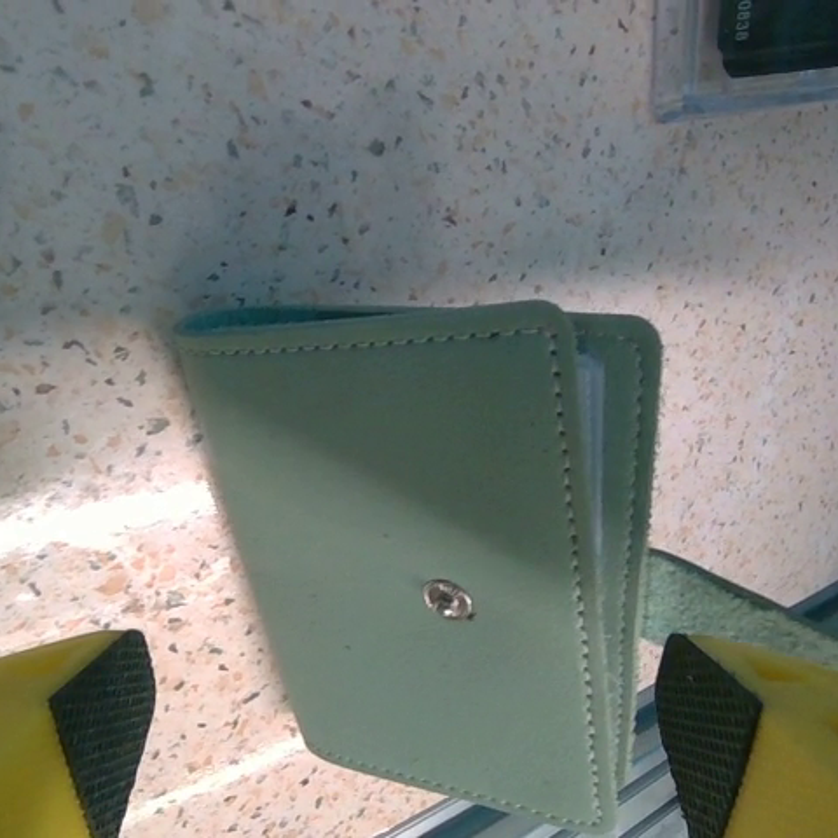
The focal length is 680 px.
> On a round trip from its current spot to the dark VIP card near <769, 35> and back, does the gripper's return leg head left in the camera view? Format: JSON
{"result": "yes"}
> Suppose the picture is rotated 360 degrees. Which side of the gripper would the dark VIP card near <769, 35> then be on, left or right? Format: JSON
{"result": "right"}
